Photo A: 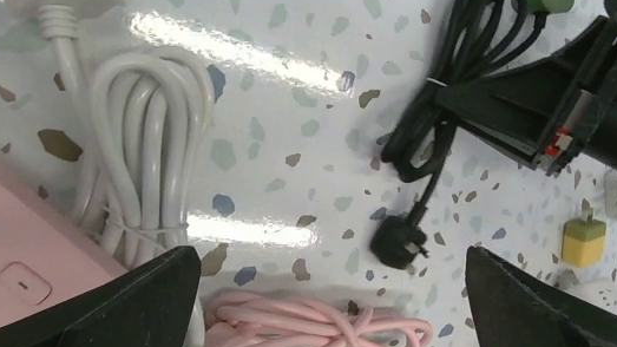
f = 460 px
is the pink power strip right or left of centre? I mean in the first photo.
left
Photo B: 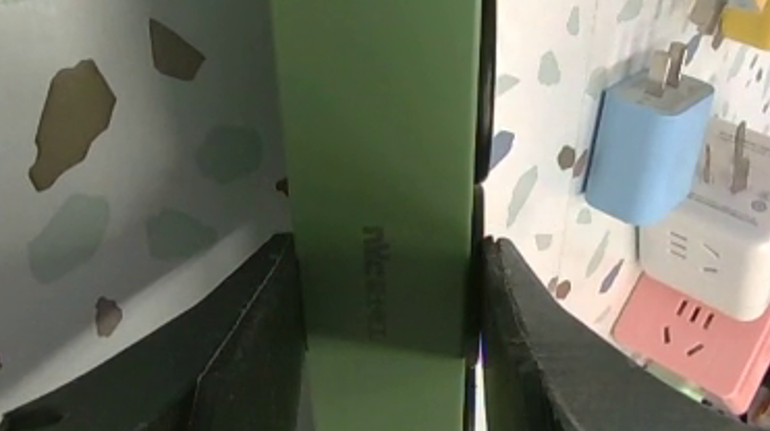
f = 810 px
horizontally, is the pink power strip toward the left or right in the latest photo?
right
